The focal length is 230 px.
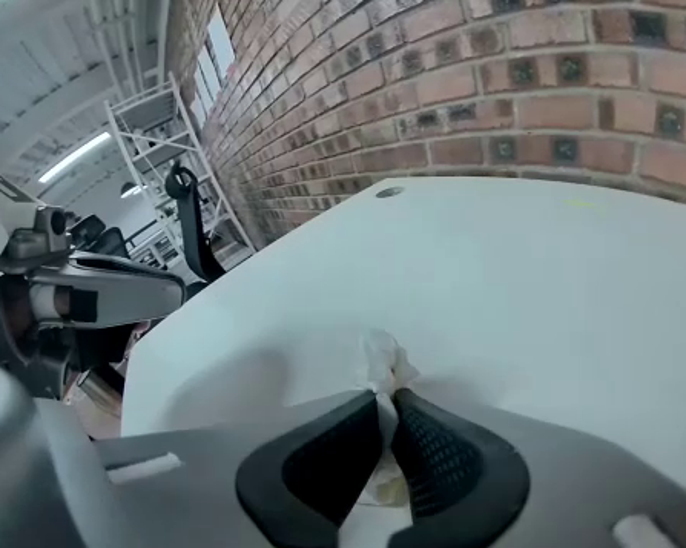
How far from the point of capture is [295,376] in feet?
0.506

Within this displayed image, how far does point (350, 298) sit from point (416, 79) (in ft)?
1.377

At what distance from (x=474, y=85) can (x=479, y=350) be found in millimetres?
404

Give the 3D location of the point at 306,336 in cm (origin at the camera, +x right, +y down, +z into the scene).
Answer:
(-3.0, 5.0, 18.4)

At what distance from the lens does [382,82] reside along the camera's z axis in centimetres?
38.9

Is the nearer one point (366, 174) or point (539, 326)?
point (539, 326)

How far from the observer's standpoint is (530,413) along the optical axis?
0.253ft

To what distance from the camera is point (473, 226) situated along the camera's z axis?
226 mm

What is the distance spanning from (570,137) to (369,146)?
0.426 metres

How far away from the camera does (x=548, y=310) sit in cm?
11.3

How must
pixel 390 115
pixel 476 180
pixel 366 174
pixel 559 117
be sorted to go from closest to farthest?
1. pixel 559 117
2. pixel 476 180
3. pixel 390 115
4. pixel 366 174

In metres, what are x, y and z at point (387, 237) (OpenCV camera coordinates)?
(0.053, -0.045, 0.273)

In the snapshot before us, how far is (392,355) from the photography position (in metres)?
0.117

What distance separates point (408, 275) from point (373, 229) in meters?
0.123

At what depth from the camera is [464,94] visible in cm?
29.3

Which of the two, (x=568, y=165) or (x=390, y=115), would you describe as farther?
(x=390, y=115)

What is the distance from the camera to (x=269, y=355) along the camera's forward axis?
0.597 feet
